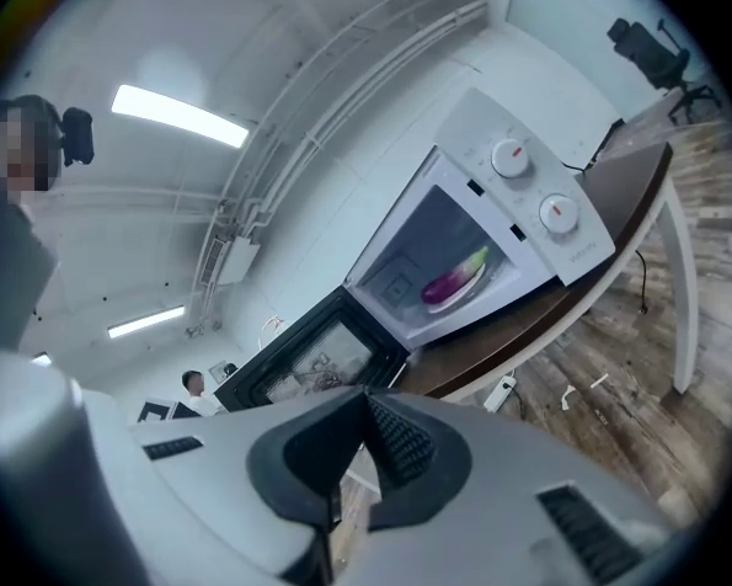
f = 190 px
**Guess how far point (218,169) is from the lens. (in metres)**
1.83

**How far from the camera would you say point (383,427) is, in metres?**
0.08

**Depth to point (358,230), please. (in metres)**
2.42

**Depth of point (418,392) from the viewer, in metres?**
0.30

